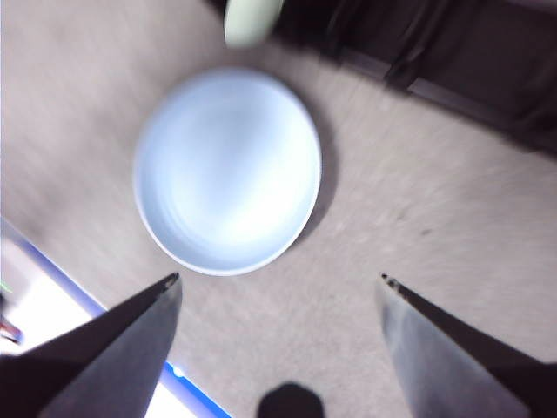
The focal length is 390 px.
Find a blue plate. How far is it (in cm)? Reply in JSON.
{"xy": [228, 170], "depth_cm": 40.3}
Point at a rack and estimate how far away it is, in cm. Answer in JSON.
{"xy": [452, 52], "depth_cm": 34.3}
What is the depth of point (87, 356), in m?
0.079
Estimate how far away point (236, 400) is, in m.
0.389
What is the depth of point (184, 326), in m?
0.411
